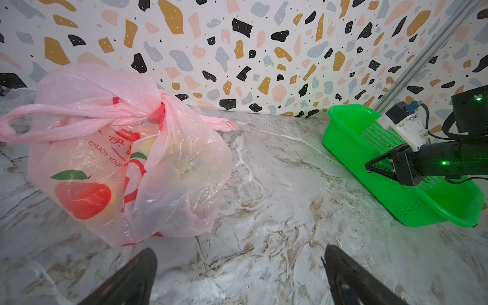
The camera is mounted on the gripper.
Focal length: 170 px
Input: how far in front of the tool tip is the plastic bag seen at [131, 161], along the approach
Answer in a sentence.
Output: The plastic bag seen at [131, 161] is 13.9 cm ahead.
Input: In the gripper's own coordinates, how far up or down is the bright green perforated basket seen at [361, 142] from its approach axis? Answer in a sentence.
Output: For the arm to point straight at the bright green perforated basket seen at [361, 142], its up/down shift in the gripper frame is 6.2 cm down.
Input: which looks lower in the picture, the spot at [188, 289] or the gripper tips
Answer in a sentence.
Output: The spot at [188, 289] is lower in the picture.
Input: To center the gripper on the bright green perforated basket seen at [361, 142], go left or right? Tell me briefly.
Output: right
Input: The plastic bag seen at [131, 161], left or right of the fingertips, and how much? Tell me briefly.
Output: Estimate: 14.0 cm to the left.
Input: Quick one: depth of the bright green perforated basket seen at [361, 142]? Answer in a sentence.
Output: Its depth is about 41.8 cm.
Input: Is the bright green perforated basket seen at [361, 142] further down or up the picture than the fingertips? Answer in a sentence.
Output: In the picture, the bright green perforated basket seen at [361, 142] appears further up.
